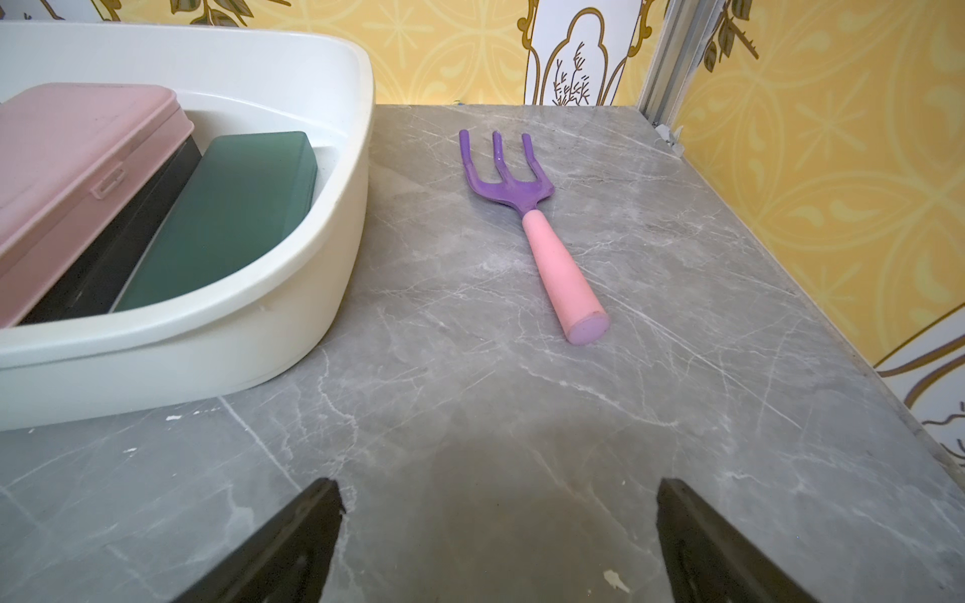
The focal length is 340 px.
Along where the gripper points, the separation between its tips and the pink handle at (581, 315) is 106mm.
The left-right offset of the pink case at (88, 139) with respect to the end effector is 235mm left.
Ignoring sideways offset, the pink case at (88, 139) is ahead of the fingertips along the approach axis by 151mm.
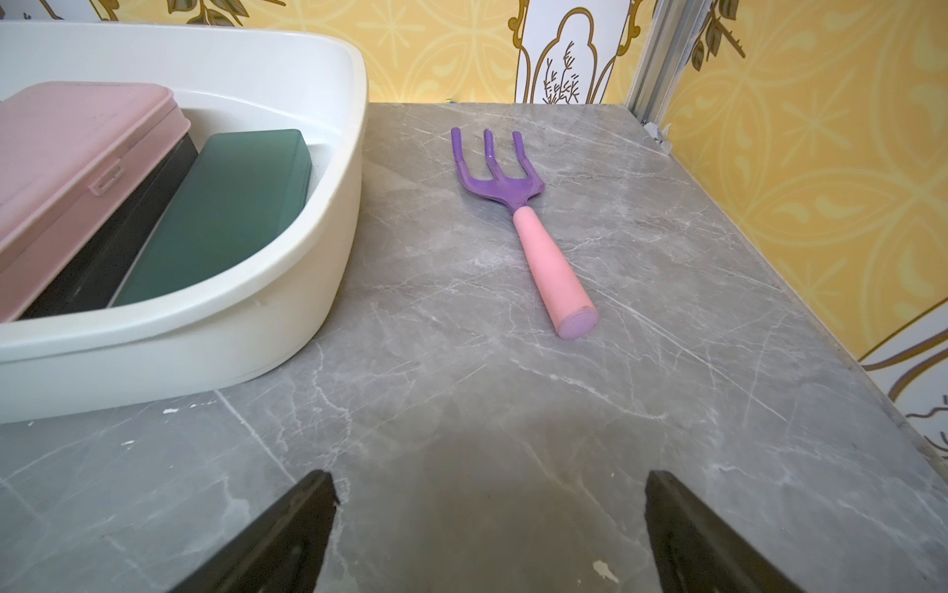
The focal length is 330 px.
Along where the gripper points, the separation between its tips and the pink handle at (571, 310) is 106mm.
The left-right offset of the pink handle with respect to the end effector is 50mm right.
Ignoring sideways offset, the green case at (238, 200) is ahead of the fingertips along the approach axis by 156mm.
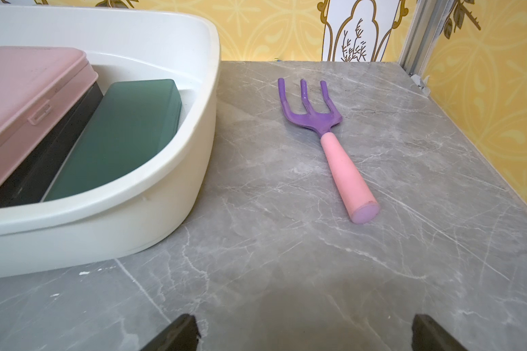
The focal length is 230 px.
Along where the gripper points, the separation between its tips and the pink case at (26, 84) is 151mm.
The left-right offset of the pink handle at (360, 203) with respect to the end effector is 50mm right.
Ignoring sideways offset, the green case at (131, 128) is ahead of the fingertips along the approach axis by 156mm.
